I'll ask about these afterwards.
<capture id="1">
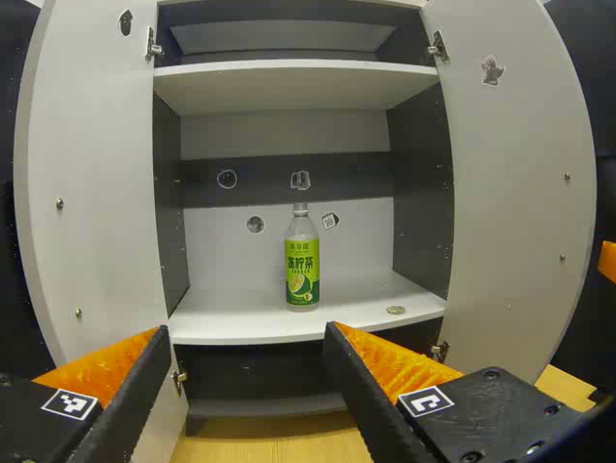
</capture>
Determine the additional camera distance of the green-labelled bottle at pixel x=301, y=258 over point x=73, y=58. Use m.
0.349 m
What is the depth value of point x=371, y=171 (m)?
0.682 m
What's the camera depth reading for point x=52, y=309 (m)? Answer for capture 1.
0.148 m
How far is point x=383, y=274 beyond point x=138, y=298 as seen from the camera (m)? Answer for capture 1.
0.405 m
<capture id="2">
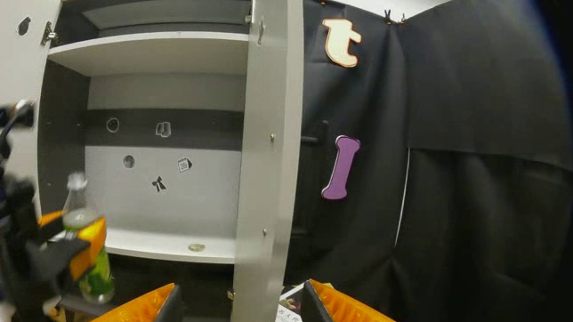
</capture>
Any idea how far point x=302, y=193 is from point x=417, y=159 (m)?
0.544 m
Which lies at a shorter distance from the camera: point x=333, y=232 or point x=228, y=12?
point x=228, y=12
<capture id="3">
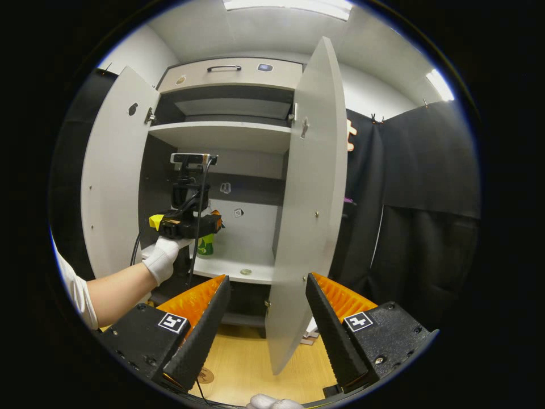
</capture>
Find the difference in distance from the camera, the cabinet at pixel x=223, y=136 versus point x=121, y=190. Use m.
0.159 m
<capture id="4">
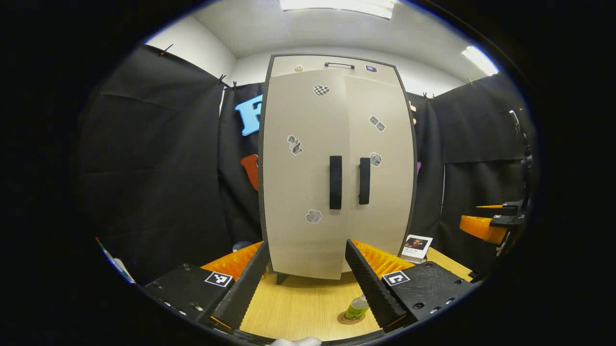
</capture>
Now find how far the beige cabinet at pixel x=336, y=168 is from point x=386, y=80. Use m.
0.451 m
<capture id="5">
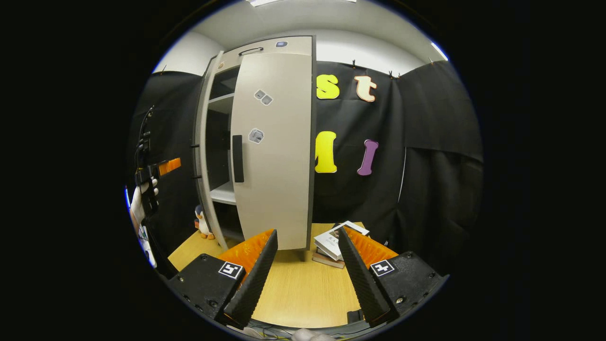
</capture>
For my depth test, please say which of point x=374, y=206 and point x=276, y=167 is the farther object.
point x=374, y=206
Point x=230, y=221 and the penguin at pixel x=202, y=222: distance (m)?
0.240 m
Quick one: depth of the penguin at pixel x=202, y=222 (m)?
0.648 m
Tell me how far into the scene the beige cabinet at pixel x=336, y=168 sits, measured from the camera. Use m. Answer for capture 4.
0.339 m
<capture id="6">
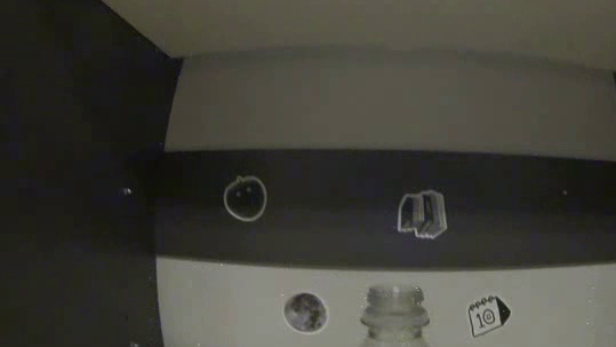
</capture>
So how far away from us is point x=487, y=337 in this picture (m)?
0.262 m
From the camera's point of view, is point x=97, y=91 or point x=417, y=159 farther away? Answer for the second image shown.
point x=417, y=159
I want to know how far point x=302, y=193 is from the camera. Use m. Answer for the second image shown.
1.031 m
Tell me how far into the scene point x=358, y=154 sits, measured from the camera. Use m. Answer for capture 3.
0.960 m
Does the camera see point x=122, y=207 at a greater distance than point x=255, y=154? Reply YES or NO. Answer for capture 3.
NO
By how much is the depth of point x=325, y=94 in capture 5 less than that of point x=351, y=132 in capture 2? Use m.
0.272 m
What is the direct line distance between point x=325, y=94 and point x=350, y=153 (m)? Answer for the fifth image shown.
0.515 m
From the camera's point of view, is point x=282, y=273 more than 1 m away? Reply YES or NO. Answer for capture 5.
NO
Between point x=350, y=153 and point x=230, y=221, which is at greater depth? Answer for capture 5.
point x=350, y=153
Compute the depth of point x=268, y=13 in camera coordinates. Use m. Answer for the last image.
0.276 m
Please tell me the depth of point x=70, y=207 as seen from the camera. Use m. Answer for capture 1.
0.179 m
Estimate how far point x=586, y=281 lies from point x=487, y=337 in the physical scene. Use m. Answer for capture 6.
0.114 m
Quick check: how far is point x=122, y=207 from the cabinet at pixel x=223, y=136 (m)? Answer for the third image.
0.385 m
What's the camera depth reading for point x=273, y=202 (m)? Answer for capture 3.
0.666 m
